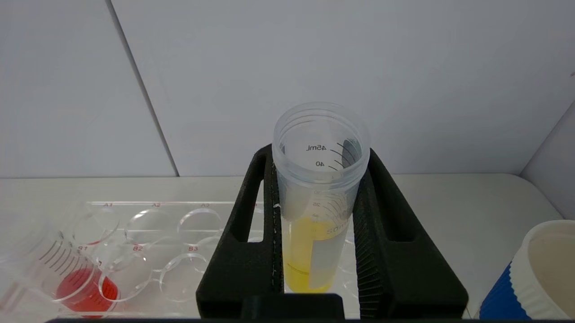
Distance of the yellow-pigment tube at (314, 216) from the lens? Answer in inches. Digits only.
4.2
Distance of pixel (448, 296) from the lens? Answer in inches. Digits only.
2.6
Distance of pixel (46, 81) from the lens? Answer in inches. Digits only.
10.1
